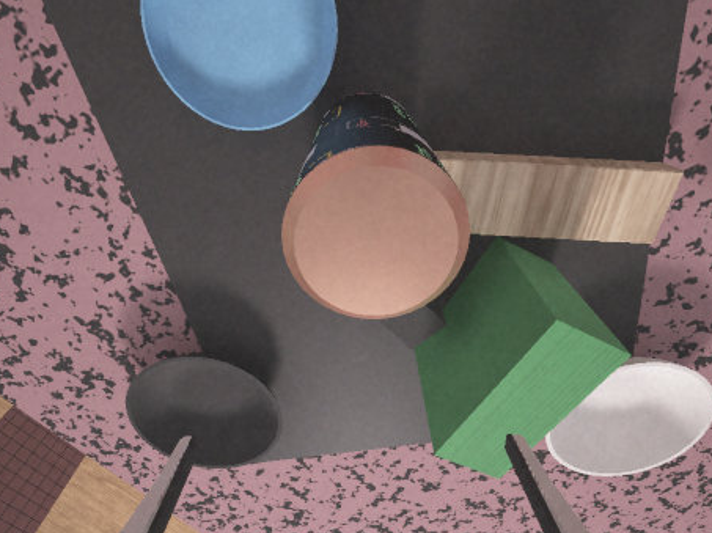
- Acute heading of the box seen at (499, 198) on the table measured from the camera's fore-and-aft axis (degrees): 87
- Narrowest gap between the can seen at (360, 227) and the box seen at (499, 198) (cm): 0.5
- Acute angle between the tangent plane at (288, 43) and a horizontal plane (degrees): 0
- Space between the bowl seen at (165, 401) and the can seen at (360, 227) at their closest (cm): 13.4
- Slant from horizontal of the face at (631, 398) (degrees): 0
